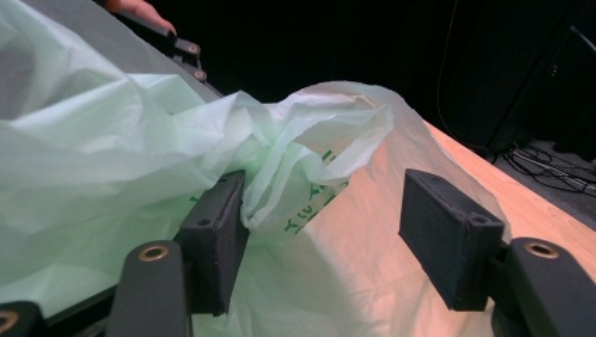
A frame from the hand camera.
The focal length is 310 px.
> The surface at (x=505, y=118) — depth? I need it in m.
approx. 1.430 meters
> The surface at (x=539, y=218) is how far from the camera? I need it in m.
approx. 0.414 meters
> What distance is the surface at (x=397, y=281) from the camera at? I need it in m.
approx. 0.320 meters
